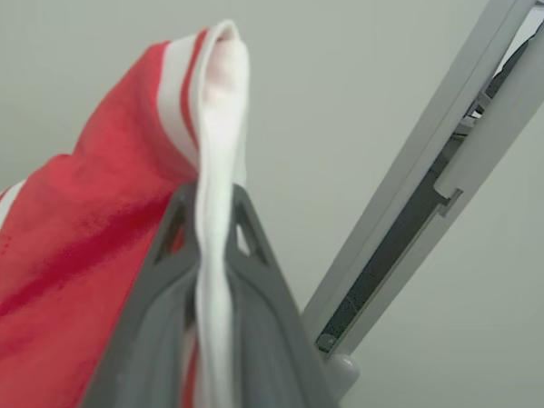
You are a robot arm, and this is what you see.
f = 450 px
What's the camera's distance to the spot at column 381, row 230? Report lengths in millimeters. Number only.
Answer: 537
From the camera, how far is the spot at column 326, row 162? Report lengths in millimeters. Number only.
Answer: 533
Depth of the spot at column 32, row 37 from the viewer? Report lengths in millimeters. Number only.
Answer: 644
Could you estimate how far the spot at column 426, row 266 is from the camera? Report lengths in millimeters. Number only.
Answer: 539
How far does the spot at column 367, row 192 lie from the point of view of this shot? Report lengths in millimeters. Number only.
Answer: 526
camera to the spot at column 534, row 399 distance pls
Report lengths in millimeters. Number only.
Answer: 535
